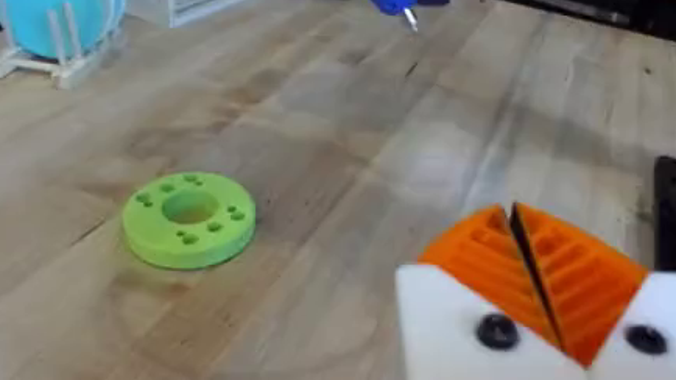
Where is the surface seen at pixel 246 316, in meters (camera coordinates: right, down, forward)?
(-0.056, 0.079, 0.356)

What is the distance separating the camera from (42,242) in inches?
15.61

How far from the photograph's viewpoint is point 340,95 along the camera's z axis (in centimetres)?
60.0

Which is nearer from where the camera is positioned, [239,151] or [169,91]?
[239,151]

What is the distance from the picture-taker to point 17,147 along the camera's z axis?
1.581ft

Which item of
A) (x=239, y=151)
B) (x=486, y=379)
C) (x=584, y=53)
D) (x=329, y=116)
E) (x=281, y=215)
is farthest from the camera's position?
(x=584, y=53)

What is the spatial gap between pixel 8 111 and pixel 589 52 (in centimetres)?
69.2

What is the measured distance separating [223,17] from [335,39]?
14.9cm

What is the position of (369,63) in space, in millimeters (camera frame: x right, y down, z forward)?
(38, -150, 671)

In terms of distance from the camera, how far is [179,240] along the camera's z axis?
0.38 m

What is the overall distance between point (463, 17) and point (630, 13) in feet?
3.18

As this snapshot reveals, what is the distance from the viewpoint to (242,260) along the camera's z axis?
395 mm

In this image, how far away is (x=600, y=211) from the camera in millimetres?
471

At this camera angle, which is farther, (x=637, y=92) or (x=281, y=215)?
(x=637, y=92)

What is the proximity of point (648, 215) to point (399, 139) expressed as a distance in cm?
23.0

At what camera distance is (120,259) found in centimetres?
38.9

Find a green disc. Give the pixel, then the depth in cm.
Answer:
[187, 220], 41.5 cm

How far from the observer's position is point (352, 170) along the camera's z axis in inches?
19.33
